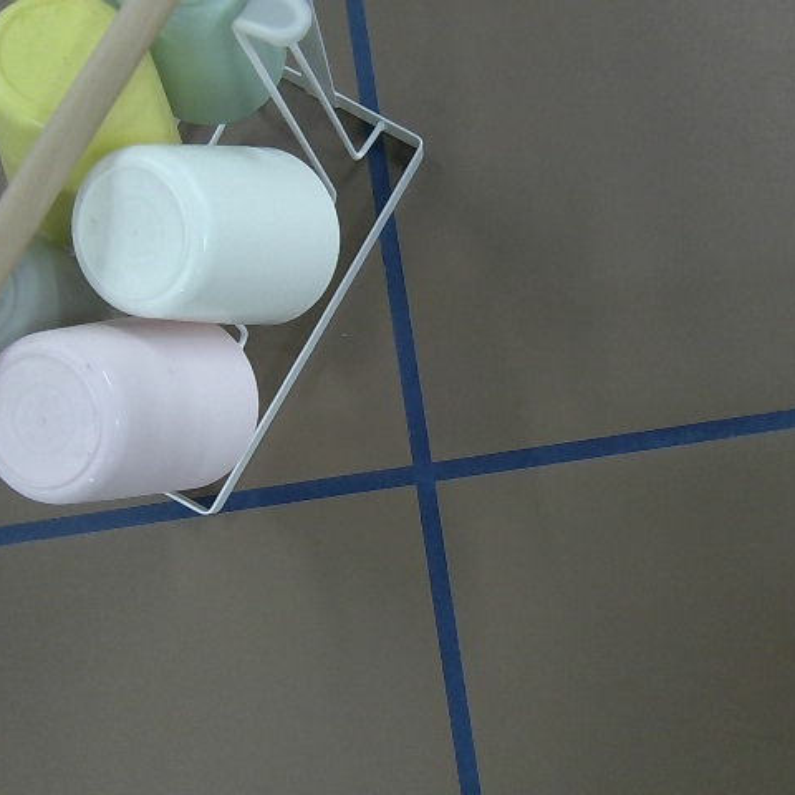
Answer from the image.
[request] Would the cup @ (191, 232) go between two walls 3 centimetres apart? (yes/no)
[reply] No
